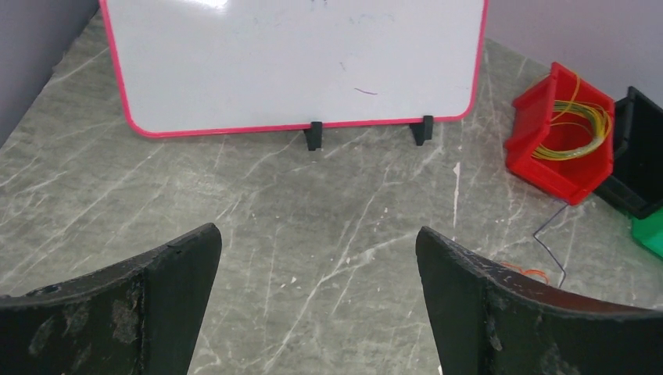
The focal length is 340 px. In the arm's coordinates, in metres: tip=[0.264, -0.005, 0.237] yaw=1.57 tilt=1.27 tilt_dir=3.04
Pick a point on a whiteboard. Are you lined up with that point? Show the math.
Whiteboard: pixel (233, 66)
Going straight down, the gripper lands at: (256, 280)
Offset right in the picture ≈ -0.050 m
Offset up in the picture ≈ 0.213 m
Picture right, in the arm's axes = (cos(yaw), sin(yaw)) = (cos(1.57), sin(1.57)) = (0.001, 1.000)
Picture up, in the arm's axes = (-sin(yaw), cos(yaw)) = (-1.000, 0.001)
Move = offset right × picture right + offset up × picture up = -0.050 × (0.001, 1.000) + 0.213 × (-1.000, 0.001) = (-0.213, -0.050) m
Target = tip + move = (0.264, -0.005) + (-0.213, -0.050) = (0.051, -0.055) m
Length of the move = √((-0.213)² + (-0.050)²) = 0.219 m
Lined up (within 0.02 m)? 0.219 ≥ 0.02, so no
